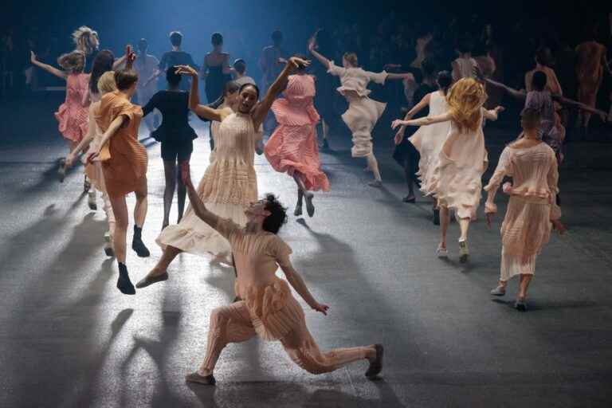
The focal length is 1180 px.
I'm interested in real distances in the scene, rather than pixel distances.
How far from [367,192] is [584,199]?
2712 mm

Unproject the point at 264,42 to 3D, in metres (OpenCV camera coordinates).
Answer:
(-1.34, -5.27, 38.47)

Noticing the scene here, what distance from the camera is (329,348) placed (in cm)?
796

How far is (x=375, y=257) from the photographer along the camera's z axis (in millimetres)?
10984

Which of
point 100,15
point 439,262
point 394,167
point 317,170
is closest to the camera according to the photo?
point 439,262

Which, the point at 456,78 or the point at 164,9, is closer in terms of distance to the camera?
the point at 456,78

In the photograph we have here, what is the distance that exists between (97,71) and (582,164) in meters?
8.97

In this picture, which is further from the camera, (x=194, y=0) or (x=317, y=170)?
(x=194, y=0)

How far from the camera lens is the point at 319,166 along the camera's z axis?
1346 cm

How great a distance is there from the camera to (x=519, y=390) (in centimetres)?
710

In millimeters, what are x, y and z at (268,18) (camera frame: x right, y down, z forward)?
(-1232, -6028, 38344)

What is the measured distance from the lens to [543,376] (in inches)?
291

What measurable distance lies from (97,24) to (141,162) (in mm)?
30055

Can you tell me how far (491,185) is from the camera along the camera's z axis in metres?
9.15

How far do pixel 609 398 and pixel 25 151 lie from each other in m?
14.1

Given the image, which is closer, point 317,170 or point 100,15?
point 317,170

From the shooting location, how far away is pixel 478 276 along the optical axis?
1024 cm

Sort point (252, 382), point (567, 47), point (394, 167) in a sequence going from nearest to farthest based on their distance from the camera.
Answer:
point (252, 382), point (394, 167), point (567, 47)

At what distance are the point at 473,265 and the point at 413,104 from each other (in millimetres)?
3407

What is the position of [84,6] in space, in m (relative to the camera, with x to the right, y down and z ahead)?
(-7.10, -6.33, 37.81)

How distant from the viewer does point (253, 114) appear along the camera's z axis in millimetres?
9422

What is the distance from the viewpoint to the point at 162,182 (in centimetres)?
1602

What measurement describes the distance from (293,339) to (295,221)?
5.90 metres
